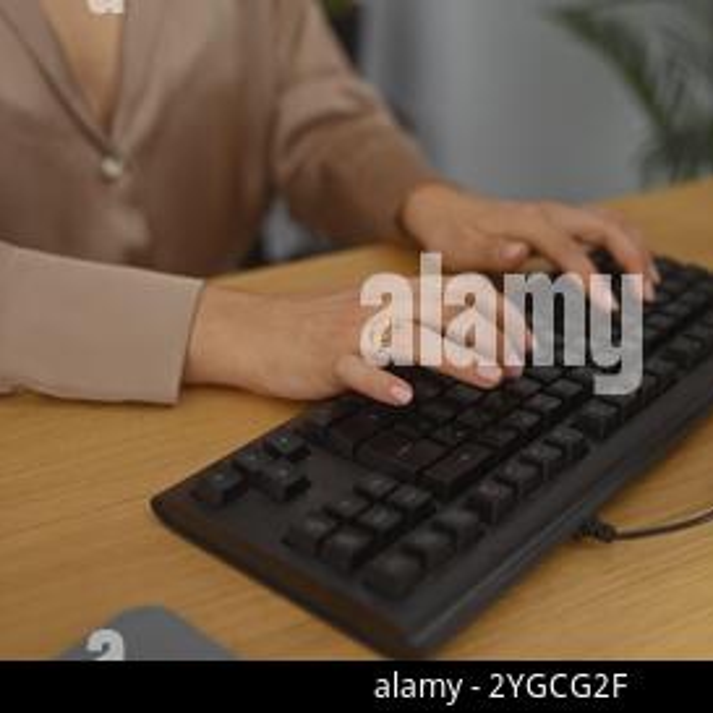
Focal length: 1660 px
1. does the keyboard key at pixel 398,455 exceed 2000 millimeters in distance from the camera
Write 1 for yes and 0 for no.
0
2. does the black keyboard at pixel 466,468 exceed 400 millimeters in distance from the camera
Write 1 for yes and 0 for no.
1
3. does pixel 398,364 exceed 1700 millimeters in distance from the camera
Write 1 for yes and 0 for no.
0
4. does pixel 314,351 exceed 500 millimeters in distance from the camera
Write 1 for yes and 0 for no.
1
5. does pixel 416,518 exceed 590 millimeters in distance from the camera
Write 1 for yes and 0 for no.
1
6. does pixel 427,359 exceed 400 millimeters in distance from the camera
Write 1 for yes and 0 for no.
1
